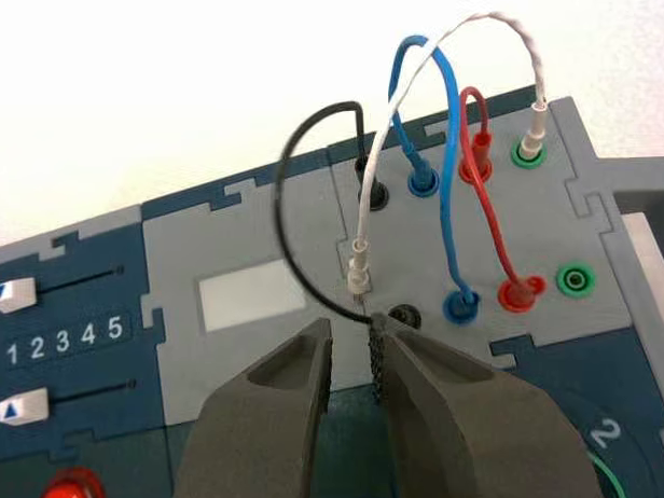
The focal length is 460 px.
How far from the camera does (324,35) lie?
0.314m

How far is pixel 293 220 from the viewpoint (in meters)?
0.212

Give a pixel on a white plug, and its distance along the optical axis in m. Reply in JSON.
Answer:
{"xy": [358, 277], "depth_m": 0.172}

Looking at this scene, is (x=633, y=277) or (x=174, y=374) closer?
(x=633, y=277)

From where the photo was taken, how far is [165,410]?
0.205 m

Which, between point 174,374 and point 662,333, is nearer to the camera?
point 662,333

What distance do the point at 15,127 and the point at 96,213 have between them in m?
0.108

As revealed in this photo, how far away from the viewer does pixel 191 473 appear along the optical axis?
0.225ft

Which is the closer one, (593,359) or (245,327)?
(593,359)

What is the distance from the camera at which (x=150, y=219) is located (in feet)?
0.748

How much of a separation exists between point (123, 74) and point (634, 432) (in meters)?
0.379

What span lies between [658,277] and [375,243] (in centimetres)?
13.6

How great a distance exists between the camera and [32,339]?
0.226 m

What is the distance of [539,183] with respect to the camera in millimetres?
193

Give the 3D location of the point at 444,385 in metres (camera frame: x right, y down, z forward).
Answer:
(0.022, 0.026, 0.089)

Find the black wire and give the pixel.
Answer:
(278,209)

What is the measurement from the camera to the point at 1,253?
241mm

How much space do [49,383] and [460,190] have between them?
21.5 centimetres

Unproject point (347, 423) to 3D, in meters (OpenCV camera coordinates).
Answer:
(0.006, 0.072, 0.188)
